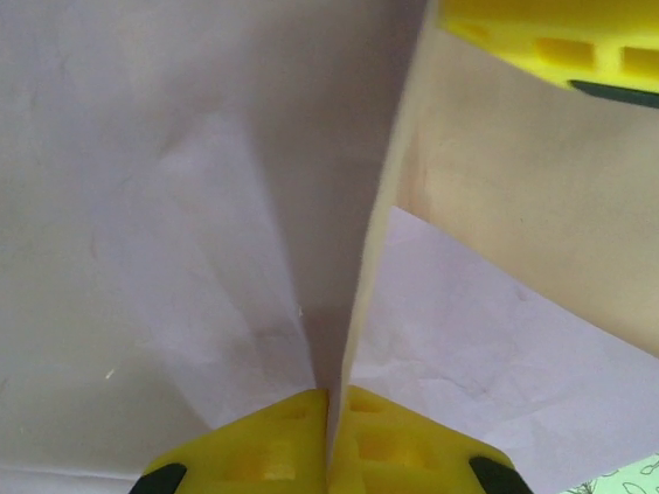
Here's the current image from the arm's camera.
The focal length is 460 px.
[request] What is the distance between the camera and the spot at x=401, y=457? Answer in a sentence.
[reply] From the look of it, the spot at x=401, y=457 is 7.3 cm from the camera.
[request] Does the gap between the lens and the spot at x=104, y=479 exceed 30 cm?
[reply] Nope
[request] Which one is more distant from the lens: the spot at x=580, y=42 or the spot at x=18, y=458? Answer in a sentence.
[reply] For the spot at x=580, y=42 versus the spot at x=18, y=458, the deeper object is the spot at x=18, y=458.
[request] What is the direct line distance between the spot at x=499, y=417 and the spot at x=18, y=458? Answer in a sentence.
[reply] In the real scene, the spot at x=499, y=417 and the spot at x=18, y=458 are separated by 14.5 cm, point to point.
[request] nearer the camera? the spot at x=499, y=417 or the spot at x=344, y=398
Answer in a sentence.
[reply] Of the spot at x=499, y=417 and the spot at x=344, y=398, the shallower in depth is the spot at x=344, y=398.
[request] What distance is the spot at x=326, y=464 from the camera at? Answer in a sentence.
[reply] The camera sees the spot at x=326, y=464 at a depth of 6.4 cm.
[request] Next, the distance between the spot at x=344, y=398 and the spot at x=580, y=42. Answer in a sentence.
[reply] The actual distance between the spot at x=344, y=398 and the spot at x=580, y=42 is close to 7.2 cm.
